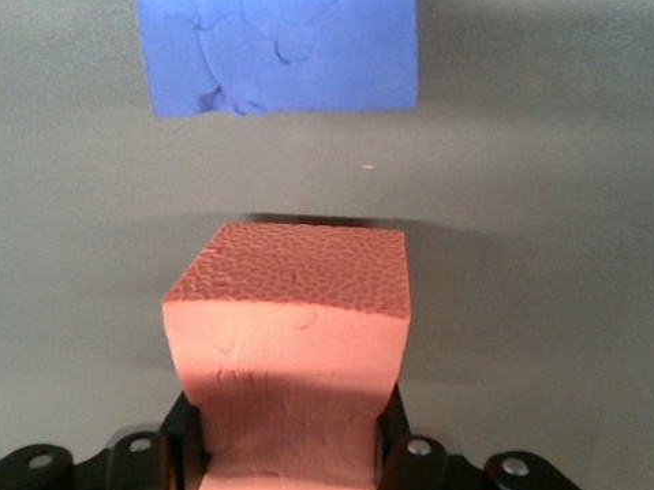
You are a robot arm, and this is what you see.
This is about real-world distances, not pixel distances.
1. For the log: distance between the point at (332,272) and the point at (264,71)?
0.054 meters
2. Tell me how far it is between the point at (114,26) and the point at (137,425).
0.166 meters
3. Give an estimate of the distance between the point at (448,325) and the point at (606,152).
0.083 meters
